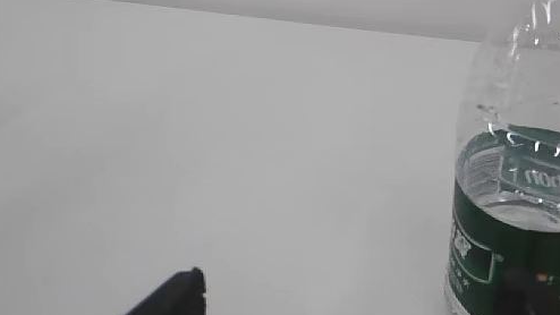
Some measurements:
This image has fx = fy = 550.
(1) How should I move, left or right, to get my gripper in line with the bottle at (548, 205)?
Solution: right
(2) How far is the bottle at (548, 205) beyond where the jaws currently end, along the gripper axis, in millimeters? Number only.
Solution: 55
